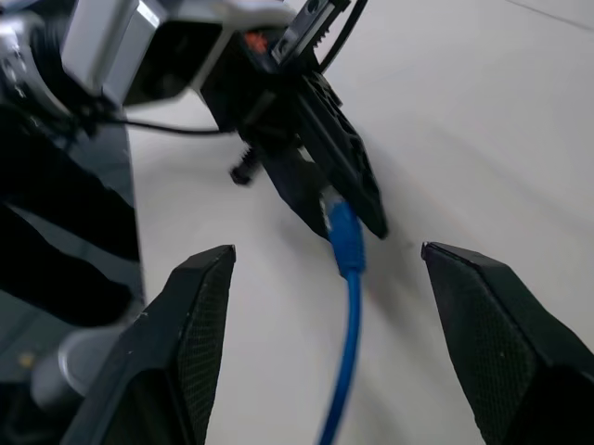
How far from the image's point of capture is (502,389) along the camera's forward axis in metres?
0.064

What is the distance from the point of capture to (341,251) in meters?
0.137

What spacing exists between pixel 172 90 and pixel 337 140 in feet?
0.229

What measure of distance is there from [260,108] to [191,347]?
0.120 metres

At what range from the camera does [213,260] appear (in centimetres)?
8.2

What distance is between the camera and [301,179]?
16.0 centimetres

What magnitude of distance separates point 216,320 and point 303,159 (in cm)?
10.1

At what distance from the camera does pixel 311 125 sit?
5.83 inches

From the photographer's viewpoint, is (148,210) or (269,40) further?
(148,210)

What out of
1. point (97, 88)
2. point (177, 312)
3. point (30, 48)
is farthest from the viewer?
point (30, 48)

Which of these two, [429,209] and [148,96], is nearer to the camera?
[148,96]

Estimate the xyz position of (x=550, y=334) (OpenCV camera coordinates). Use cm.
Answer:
(4.3, 1.9, 6.0)

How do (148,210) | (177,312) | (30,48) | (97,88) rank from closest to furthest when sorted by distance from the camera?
(177,312) → (97,88) → (30,48) → (148,210)

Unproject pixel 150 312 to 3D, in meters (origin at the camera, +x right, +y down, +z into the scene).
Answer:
(-0.026, 0.016, 0.066)

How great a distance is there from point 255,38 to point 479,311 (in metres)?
0.132

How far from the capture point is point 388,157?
9.84 inches

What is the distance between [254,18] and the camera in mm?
148

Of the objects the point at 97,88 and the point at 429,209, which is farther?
the point at 429,209

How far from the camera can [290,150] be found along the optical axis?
6.62 inches

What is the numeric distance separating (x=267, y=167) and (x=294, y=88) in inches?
1.59

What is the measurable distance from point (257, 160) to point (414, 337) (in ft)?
0.395

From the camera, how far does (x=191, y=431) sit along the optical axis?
0.063 metres

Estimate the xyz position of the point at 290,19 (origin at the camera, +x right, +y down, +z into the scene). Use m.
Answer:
(-0.001, -0.092, 0.164)
